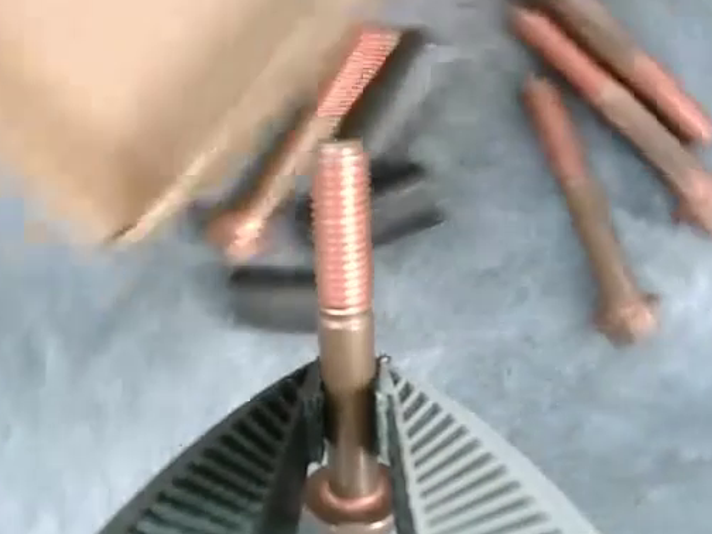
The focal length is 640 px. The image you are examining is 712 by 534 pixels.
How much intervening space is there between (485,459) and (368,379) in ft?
0.104

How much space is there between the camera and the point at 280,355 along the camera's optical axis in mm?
196

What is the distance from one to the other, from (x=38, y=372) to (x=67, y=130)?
0.245ft

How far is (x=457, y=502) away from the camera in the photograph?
88mm

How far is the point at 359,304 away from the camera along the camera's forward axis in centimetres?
11.8

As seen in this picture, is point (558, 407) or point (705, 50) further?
point (558, 407)

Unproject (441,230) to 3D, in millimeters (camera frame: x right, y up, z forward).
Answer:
(25, 11, 187)

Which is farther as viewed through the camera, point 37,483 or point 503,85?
point 37,483

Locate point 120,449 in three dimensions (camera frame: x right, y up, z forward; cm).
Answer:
(-7.5, -5.8, 20.3)

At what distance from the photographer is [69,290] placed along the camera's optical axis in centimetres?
19.4

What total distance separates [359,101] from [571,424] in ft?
0.382

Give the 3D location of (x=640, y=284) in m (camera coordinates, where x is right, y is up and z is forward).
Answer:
(0.084, -0.005, 0.188)

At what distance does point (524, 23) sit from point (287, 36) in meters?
0.064

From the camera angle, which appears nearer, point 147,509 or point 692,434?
point 147,509

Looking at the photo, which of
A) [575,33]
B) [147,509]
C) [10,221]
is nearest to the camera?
[147,509]

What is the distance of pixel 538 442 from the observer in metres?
0.198

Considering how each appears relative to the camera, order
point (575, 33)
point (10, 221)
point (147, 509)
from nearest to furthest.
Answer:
1. point (147, 509)
2. point (575, 33)
3. point (10, 221)

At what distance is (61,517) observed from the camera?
0.684ft

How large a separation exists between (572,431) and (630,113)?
3.76 inches

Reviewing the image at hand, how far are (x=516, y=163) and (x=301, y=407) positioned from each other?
0.104 m

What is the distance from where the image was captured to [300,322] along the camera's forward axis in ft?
0.635

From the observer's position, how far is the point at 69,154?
18.7 centimetres

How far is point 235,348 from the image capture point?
7.72 inches
